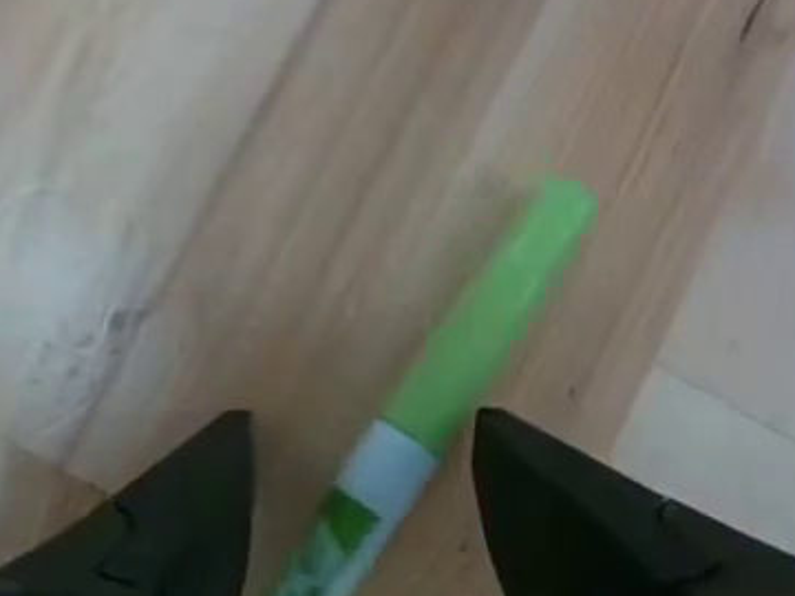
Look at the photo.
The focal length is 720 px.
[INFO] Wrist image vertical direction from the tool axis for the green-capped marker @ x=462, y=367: up
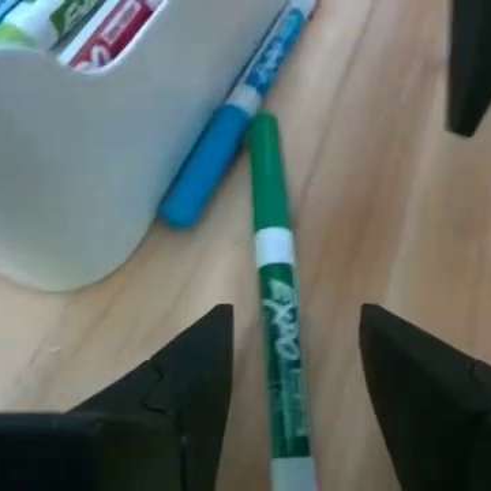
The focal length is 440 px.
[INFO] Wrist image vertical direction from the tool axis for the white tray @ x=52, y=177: up
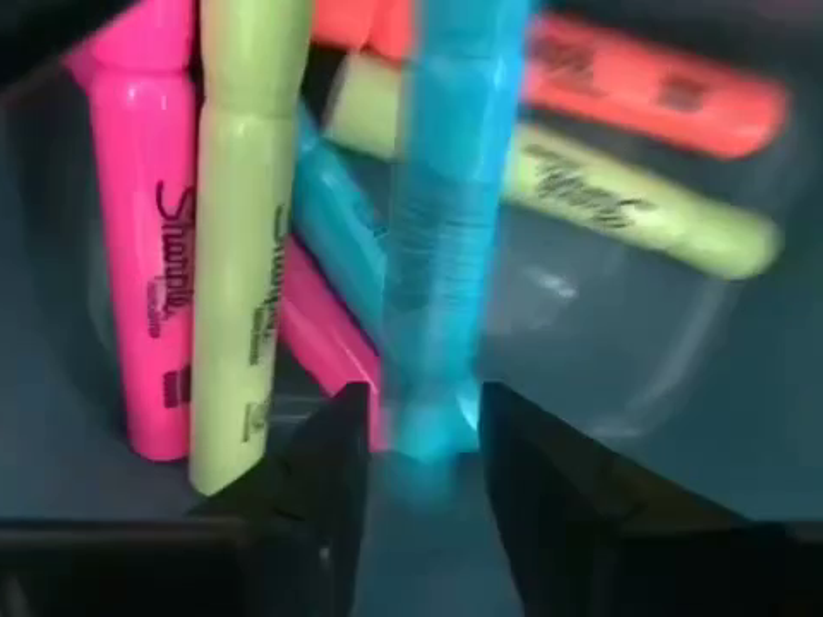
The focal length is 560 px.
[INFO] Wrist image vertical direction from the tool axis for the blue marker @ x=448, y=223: up
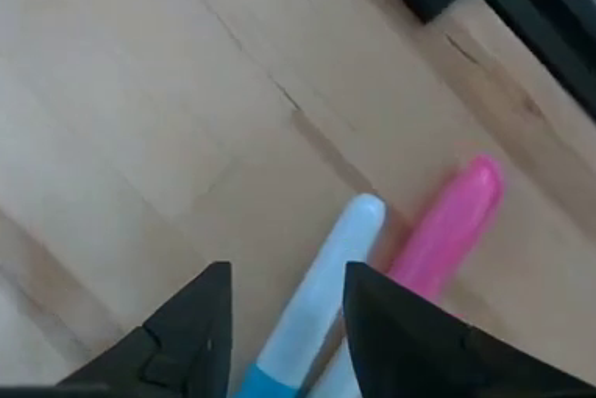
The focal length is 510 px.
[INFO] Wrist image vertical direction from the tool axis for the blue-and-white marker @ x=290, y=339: down
